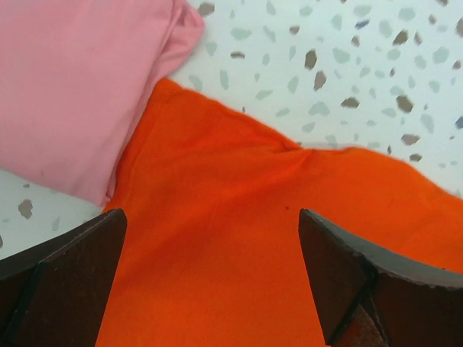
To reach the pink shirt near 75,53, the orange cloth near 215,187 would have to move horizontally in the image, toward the left.
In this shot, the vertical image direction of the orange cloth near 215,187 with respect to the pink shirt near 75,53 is down.
